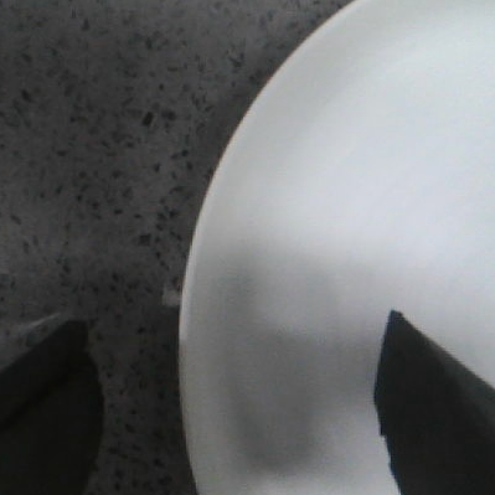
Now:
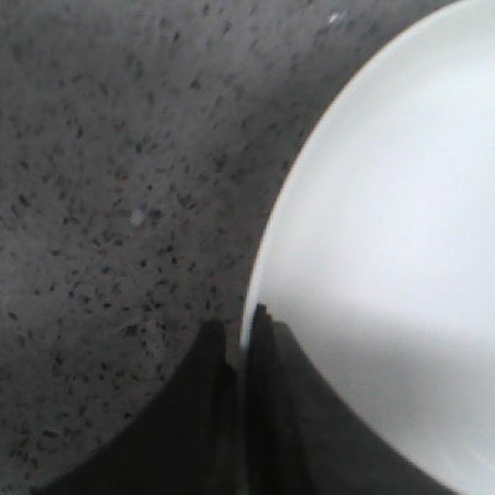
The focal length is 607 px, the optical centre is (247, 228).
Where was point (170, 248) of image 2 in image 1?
[185, 153]
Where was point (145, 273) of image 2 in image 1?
[159, 178]
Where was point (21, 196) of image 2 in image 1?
[24, 91]
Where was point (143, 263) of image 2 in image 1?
[156, 168]
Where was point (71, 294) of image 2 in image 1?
[79, 199]
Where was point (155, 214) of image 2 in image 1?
[169, 115]
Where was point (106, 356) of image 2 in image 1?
[117, 266]
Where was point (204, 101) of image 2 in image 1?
out of view
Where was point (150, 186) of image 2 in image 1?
[163, 85]
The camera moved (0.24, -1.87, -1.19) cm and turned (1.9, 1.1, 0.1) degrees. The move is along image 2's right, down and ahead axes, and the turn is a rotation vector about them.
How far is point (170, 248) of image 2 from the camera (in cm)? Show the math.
Match in image 1: (185, 153)
Lens distortion: small
Corrected for the turn = (185, 153) rotated by (-1.9, -1.1, -0.1) degrees = (173, 173)
Parallax in y = 173 - 248 = -75 px
Pixels from centre = 173 - 228 = -55 px
Depth = (focal length * move down - pixels from centre * move ahead) / parallax = (607 * (-1.87) - (-55) * (-1.19)) / (-75) = (-1135.09 - 65.45) / (-75) = -1200.54 / (-75) = 16.0 cm
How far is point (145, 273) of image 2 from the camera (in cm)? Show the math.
Match in image 1: (159, 178)
Lens distortion: small
Corrected for the turn = (159, 178) rotated by (-1.9, -1.1, -0.1) degrees = (147, 198)
Parallax in y = 198 - 273 = -75 px
Pixels from centre = 198 - 228 = -30 px
Depth = (focal length * move down - pixels from centre * move ahead) / parallax = (607 * (-1.87) - (-30) * (-1.19)) / (-75) = (-1135.09 - 35.7) / (-75) = -1170.79 / (-75) = 15.6 cm
